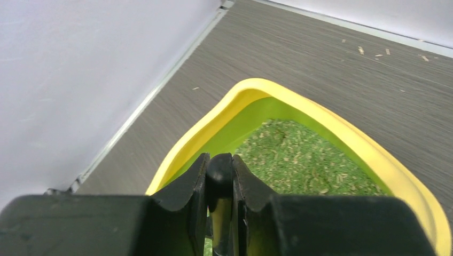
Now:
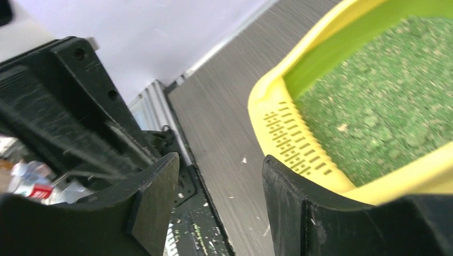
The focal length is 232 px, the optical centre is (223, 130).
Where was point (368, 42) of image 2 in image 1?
[239, 147]
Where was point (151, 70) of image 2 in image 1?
[39, 180]
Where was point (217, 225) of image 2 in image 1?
out of view
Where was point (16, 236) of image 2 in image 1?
on the gripper
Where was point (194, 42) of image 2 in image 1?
[85, 141]
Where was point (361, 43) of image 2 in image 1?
[233, 149]
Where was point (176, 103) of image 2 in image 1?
hidden
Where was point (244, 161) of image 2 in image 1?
out of view
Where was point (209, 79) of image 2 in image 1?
[100, 187]
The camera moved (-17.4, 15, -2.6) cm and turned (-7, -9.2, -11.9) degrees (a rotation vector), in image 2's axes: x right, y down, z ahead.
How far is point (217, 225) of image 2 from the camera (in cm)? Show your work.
Match in image 1: out of view, so can't triangulate
Depth by eye: about 44.4 cm
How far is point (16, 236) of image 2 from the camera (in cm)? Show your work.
Match in image 1: it moves with the camera, so can't triangulate
Depth by eye: about 3.9 cm
